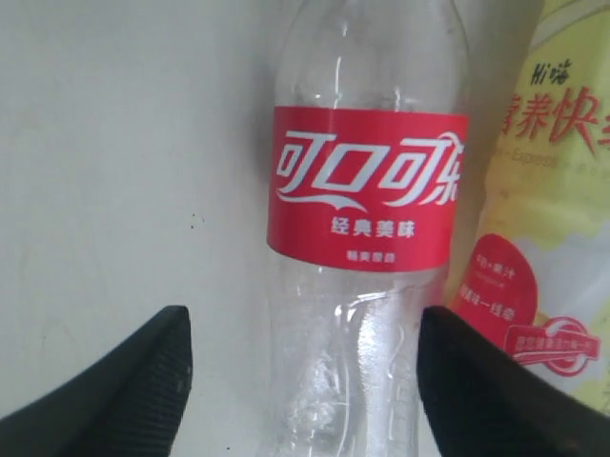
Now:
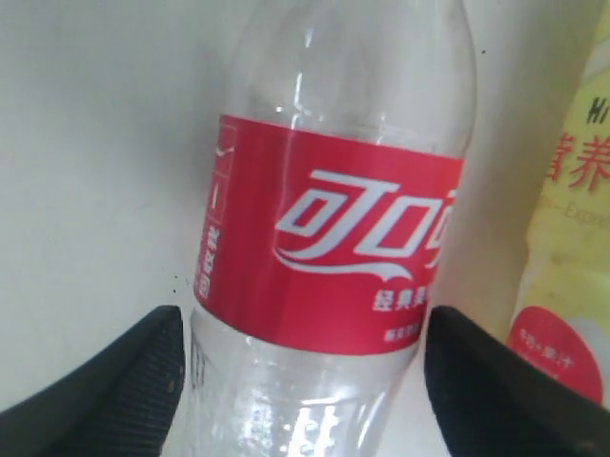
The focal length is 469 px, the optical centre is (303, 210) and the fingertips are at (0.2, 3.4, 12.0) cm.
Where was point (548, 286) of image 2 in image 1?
[498, 216]
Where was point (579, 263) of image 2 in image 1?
[522, 195]
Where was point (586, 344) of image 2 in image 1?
[526, 258]
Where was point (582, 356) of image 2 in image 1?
[523, 268]
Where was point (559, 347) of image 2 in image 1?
[505, 262]
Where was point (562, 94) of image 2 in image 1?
[514, 64]
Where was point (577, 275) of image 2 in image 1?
[519, 205]
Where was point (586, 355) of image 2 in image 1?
[526, 267]
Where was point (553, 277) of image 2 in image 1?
[502, 208]
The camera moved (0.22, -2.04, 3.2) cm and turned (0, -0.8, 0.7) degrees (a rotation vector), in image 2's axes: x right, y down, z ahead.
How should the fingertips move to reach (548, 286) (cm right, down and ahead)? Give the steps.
Same point in image 1: (498, 216)
Lens distortion: small
With the camera's turn undone = (498, 216) rotated by (0, 0.8, -0.7) degrees = (506, 214)
Shift in y = 214 - 286 = -72 px
Pixels from centre = 214 - 210 = 4 px
Depth = (focal length × move down - pixels from centre × move ahead) / shift = (469 × (-2.04) - 4 × 3.2) / (-72) = (-956.76 - 12.8) / (-72) = -969.56 / (-72) = 13.5 cm
Right of the camera = (x - centre x) × depth / focal length = (548 - 303) × 13.5 / 469 = 7.1 cm
Down from the camera = (y - centre y) × depth / focal length = (286 - 210) × 13.5 / 469 = 2.2 cm
Offset = (right, down, depth) - fingertips = (7.1, 2.2, 13.5) - (0.2, 3.4, 12.0) = (6.9, -1.2, 1.5) cm
If I closed now, would that point be between the fingertips? no
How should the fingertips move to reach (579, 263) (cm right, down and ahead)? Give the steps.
Same point in image 1: (522, 195)
Lens distortion: small
With the camera's turn undone = (522, 195) rotated by (0, 0.8, -0.7) degrees = (530, 192)
Shift in y = 192 - 263 = -71 px
Pixels from centre = 192 - 210 = -18 px
Depth = (focal length × move down - pixels from centre × move ahead) / shift = (469 × (-2.04) - (-18) × 3.2) / (-71) = (-956.76 - (-57.6)) / (-71) = -899.16 / (-71) = 12.7 cm
Right of the camera = (x - centre x) × depth / focal length = (579 - 303) × 12.7 / 469 = 7.5 cm
Down from the camera = (y - centre y) × depth / focal length = (263 - 210) × 12.7 / 469 = 1.4 cm
Offset = (right, down, depth) - fingertips = (7.5, 1.4, 12.7) - (0.2, 3.4, 12.0) = (7.3, -2.0, 0.7) cm
If I closed now, would that point be between the fingertips? no
